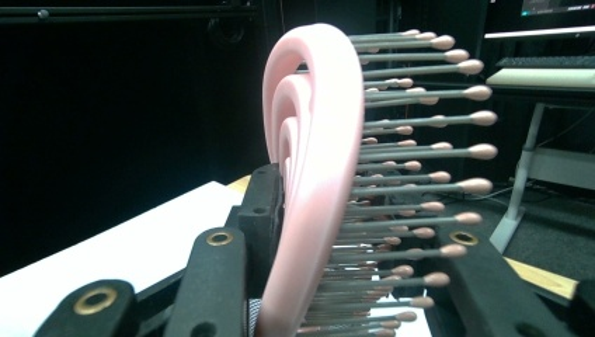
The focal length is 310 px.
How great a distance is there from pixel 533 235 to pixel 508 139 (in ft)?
1.515

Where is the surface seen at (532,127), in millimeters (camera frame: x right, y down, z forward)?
(992, -174, 1274)

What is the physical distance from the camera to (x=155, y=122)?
1.144 metres

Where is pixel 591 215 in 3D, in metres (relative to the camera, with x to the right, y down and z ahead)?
(1.462, 0.233, 1.506)

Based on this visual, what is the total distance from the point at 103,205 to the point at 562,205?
7.058ft

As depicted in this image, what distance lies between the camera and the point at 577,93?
0.754 meters

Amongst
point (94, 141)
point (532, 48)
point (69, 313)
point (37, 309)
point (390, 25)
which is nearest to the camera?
point (69, 313)

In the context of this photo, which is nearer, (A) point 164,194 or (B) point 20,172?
(B) point 20,172

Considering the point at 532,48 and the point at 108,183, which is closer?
the point at 108,183

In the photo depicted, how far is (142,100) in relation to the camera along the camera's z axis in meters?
1.090

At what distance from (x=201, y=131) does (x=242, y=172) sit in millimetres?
301

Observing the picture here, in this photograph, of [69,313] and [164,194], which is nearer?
[69,313]

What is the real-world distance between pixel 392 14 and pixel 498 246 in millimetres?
1261

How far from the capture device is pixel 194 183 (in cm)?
133.0

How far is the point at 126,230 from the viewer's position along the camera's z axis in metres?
0.478

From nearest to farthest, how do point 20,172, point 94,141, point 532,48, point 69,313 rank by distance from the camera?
1. point 69,313
2. point 20,172
3. point 94,141
4. point 532,48

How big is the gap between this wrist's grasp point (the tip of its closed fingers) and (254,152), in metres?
1.425

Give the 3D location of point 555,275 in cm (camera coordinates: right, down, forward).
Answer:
(30.8, 12.8, 36.2)

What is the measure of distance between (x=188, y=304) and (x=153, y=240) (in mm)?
449

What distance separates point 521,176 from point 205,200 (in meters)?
1.425

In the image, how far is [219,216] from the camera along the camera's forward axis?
19.54 inches

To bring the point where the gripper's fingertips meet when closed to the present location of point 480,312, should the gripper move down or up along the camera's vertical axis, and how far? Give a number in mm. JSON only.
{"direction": "down", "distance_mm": 18}

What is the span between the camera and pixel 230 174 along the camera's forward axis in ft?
4.780

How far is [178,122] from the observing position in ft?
3.979

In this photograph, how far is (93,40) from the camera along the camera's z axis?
36.94 inches

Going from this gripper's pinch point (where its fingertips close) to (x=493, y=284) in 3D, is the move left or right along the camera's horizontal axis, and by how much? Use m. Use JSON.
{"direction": "right", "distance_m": 0.028}

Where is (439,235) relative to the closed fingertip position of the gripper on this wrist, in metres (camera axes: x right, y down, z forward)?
(0.024, 0.009, -0.042)
